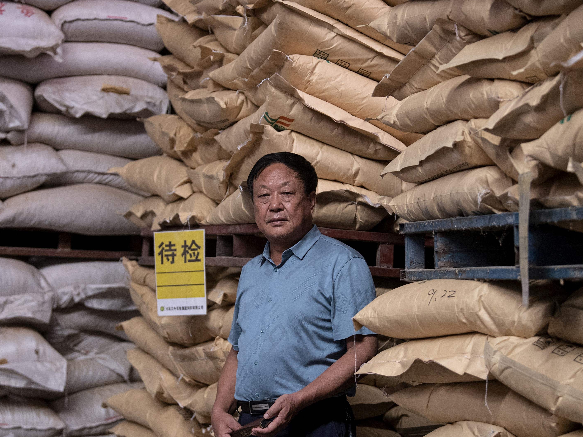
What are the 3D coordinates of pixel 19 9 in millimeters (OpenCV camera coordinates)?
(-1846, -1421, 4368)

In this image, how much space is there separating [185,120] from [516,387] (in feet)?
8.96

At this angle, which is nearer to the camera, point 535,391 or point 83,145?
point 535,391

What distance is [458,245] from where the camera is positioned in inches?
85.9

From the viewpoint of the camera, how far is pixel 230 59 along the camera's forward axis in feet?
11.4

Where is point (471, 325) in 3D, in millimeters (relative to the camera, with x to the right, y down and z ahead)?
(536, 321, 1961)

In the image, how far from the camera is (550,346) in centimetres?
179

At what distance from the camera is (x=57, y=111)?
469cm

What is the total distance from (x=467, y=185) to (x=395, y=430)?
1435 mm

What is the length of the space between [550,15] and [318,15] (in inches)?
45.8

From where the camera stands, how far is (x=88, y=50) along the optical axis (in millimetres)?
4600

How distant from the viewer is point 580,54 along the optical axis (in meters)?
1.44

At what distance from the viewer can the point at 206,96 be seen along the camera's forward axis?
3.26 meters

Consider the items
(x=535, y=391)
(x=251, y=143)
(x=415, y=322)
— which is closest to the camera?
(x=535, y=391)

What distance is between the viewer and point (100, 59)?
4618mm

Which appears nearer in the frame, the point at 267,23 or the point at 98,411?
the point at 267,23

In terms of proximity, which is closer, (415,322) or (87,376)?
(415,322)

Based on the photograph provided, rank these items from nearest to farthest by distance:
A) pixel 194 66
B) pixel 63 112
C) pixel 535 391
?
pixel 535 391, pixel 194 66, pixel 63 112

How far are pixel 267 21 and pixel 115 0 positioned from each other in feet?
6.96

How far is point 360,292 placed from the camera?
2.38 m

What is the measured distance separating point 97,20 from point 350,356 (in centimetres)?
335

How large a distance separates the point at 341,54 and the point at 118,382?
3.03 metres

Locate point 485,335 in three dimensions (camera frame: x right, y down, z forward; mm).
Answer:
(576, 350, 1958)
